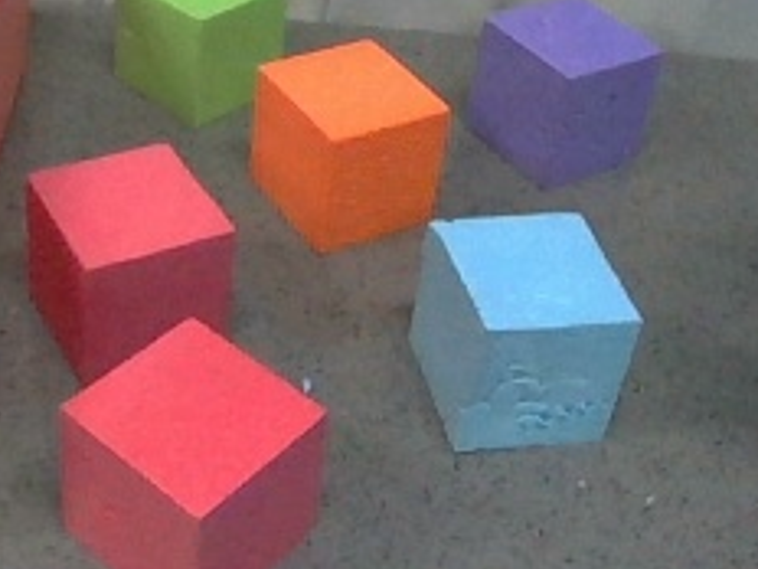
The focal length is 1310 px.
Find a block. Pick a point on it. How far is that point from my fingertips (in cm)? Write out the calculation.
Where the fingertips would meet: pixel (329, 384), depth ≈ 10.2 cm
Block: pixel (187, 446), depth ≈ 38.7 cm
Ahead = object depth − fingertip depth = 38.7 − 10.2 = 28.5 cm
Right of the fingertips ≈ -1.3 cm
Down from the fingertips ≈ 7.0 cm
Straight-line distance = √(ahead² + right² + down²) = √(28.5² + (-1.3)² + 7.0²) = 29.4 cm
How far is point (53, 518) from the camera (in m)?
0.434
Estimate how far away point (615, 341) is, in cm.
44.5
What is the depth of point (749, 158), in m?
0.639
